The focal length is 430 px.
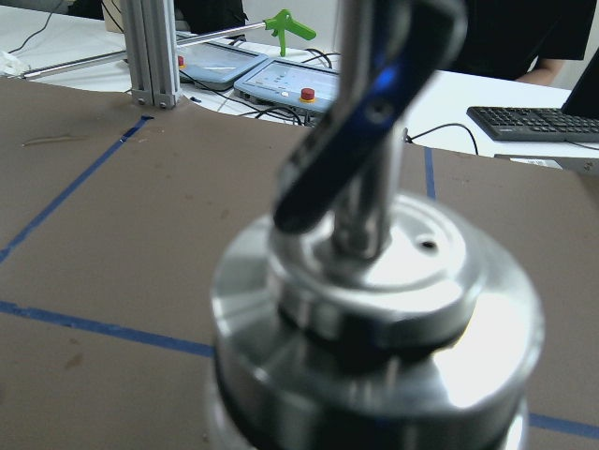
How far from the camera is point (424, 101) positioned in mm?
1025

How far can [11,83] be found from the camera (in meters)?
0.668

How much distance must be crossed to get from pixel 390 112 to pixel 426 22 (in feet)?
0.065

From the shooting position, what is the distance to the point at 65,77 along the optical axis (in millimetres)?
928

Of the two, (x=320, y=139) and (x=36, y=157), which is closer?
(x=320, y=139)

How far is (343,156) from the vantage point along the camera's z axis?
0.348ft

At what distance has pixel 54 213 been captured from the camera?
440 millimetres

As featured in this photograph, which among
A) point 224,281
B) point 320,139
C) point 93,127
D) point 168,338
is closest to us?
point 320,139

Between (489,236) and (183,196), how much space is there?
1.115 feet

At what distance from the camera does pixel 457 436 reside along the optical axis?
11.7cm

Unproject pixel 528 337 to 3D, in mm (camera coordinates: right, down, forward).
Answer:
(66, 33, 126)

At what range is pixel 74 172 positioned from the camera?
49.7cm

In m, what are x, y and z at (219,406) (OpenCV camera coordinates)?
(-0.029, 0.065, 0.154)

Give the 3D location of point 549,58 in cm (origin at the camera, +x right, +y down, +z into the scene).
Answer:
(81.6, -54.0, 141.3)

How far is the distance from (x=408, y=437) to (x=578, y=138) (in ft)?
3.328

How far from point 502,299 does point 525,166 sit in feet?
1.797

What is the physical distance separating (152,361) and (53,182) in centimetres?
27.4

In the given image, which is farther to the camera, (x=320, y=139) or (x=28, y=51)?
(x=28, y=51)

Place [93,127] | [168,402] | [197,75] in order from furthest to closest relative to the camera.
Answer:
[197,75] > [93,127] > [168,402]

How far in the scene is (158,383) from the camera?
307 mm

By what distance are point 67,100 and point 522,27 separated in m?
1.336

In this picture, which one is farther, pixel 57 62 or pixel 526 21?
pixel 526 21

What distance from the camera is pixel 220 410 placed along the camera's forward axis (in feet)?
0.511
